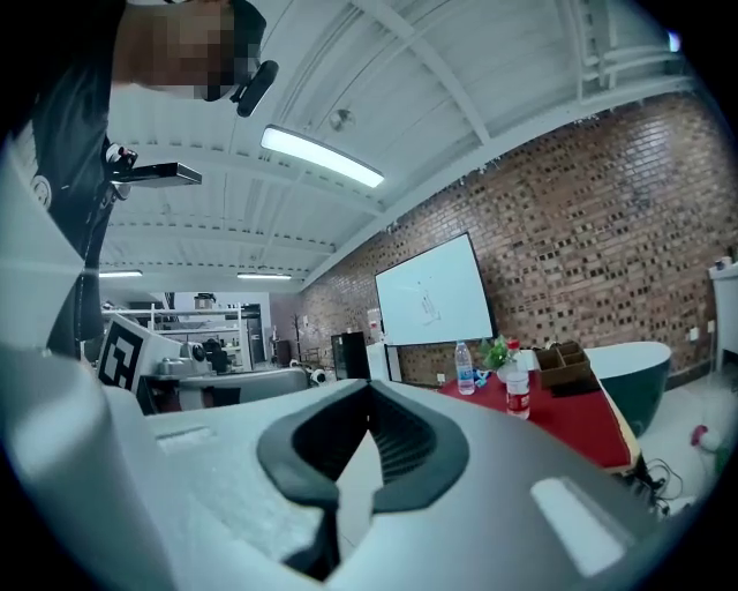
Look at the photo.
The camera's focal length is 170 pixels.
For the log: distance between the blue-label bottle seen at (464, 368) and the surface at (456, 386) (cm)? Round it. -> Looks like 15 cm.
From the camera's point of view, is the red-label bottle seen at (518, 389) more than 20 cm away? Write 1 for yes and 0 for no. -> 1
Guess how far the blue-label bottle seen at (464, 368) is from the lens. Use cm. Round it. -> That's 62 cm.
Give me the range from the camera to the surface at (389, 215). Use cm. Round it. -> Depth: 246 cm.
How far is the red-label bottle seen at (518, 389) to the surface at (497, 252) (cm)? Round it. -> Best guess: 149 cm.
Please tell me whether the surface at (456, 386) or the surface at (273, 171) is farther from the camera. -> The surface at (273, 171), I'd say.
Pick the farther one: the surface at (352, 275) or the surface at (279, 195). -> The surface at (352, 275) is more distant.
